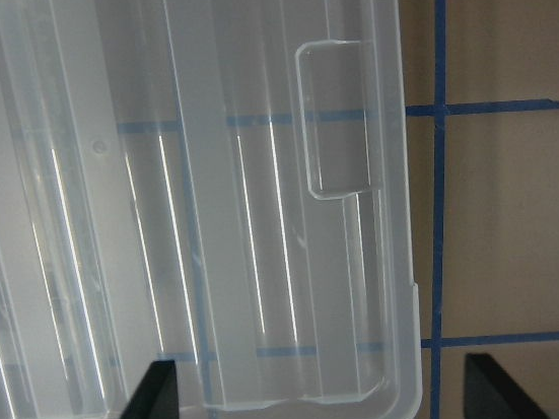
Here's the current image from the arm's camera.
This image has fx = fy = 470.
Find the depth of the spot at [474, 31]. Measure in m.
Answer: 0.422 meters
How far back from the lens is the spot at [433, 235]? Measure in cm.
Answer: 46.6 centimeters
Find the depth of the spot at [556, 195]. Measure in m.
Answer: 0.456 meters
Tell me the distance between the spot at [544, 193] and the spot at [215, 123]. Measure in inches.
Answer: 12.7 inches
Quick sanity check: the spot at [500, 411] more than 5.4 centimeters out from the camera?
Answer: Yes
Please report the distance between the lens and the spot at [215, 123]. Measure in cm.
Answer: 39.6 centimeters
